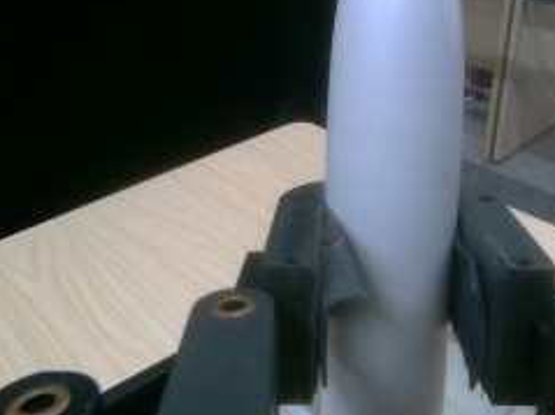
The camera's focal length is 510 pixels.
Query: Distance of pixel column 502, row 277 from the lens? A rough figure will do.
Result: 3 inches
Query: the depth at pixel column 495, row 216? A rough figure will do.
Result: 3 inches
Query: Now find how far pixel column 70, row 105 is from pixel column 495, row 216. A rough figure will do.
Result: 28 inches
